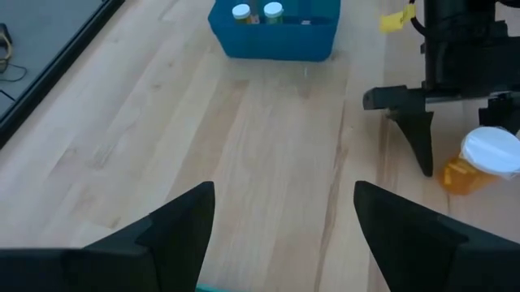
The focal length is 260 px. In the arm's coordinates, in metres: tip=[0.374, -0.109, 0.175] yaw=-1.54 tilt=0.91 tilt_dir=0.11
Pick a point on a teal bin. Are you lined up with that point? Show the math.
Teal bin: at (291, 40)
Going straight down, the gripper lands at: (292, 261)
Gap right in the image: about 0.016 m
Gap up in the image: about 0.281 m
Image right, in the arm's axes = (cos(yaw), sin(yaw)) = (cos(-1.54), sin(-1.54)) = (0.031, -1.000)
Image up, in the arm's axes = (-sin(yaw), cos(yaw)) = (1.000, 0.031)
Move = gap right * image right + gap up * image up = 0.016 * (0.031, -1.000) + 0.281 * (1.000, 0.031) = (0.281, -0.007) m
New position = tip + move = (0.374, -0.109) + (0.281, -0.007) = (0.655, -0.116) m
Length of the move = sqrt(0.281^2 + (-0.007)^2) = 0.281 m
Lined up (within 0.02 m)? 0.281 >= 0.02, so no
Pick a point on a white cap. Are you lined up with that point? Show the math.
White cap: at (490, 144)
Going straight down, the gripper lands at: (292, 261)
Gap right in the image: about 0.179 m
Gap up in the image: about 0.082 m
Image right, in the arm's axes = (cos(yaw), sin(yaw)) = (cos(-1.54), sin(-1.54)) = (0.031, -1.000)
Image up, in the arm's axes = (-sin(yaw), cos(yaw)) = (1.000, 0.031)
Move = gap right * image right + gap up * image up = 0.179 * (0.031, -1.000) + 0.082 * (1.000, 0.031) = (0.088, -0.176) m
New position = tip + move = (0.374, -0.109) + (0.088, -0.176) = (0.462, -0.285) m
Length of the move = sqrt(0.088^2 + (-0.176)^2) = 0.197 m
Lined up (within 0.02 m)? 0.197 >= 0.02, so no
